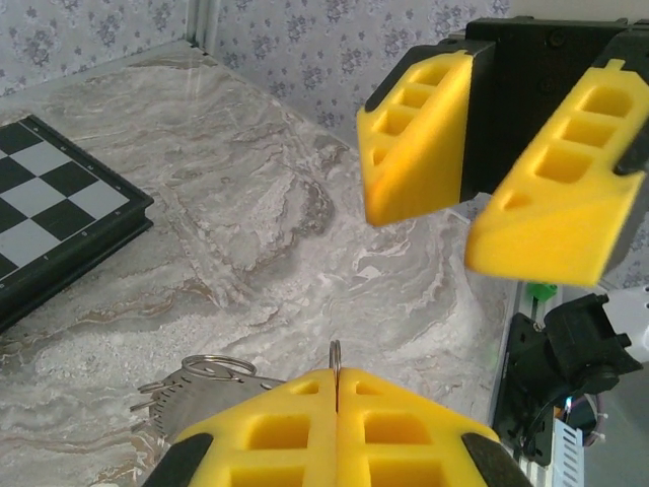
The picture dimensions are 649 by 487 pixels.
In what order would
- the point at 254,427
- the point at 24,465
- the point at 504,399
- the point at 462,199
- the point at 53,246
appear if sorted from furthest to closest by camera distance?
1. the point at 504,399
2. the point at 53,246
3. the point at 24,465
4. the point at 462,199
5. the point at 254,427

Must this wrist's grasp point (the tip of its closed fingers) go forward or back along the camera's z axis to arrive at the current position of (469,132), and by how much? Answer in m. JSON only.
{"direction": "forward", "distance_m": 0.053}

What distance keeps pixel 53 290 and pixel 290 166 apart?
1.162 feet

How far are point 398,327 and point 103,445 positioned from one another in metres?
0.327

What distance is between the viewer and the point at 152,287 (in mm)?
417

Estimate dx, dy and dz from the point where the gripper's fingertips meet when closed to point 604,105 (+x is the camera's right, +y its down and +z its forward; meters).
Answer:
(0.072, -0.072, 0.012)

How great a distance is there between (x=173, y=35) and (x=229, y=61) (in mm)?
113

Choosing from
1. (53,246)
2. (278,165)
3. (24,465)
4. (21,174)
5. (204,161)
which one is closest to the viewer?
(24,465)

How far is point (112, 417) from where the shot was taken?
1.091ft

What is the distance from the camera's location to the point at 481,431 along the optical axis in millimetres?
64

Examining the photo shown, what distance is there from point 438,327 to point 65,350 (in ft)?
1.356

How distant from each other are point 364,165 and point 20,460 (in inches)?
13.89

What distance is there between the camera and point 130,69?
0.629 metres

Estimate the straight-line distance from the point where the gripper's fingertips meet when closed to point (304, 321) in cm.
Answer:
36.7

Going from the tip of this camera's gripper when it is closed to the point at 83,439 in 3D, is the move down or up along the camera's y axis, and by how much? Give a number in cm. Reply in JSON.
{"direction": "down", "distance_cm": 12.2}

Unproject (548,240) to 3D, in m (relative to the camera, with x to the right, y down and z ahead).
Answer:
(0.052, -0.001, 0.093)

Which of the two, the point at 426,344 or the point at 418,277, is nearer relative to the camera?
the point at 426,344

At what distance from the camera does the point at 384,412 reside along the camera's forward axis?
71mm

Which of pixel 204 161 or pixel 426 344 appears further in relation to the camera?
pixel 204 161

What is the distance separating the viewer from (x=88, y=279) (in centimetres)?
39.8

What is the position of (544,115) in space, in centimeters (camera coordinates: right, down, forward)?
(7.8, -4.7, 14.4)

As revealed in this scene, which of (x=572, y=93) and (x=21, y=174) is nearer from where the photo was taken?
(x=572, y=93)

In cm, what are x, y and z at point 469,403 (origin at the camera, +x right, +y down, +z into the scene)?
(16.3, 18.6, 46.3)

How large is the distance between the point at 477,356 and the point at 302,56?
1.946ft

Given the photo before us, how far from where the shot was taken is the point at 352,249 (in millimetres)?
551

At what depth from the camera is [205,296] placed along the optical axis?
16.97 inches

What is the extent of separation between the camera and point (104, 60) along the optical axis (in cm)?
64.0
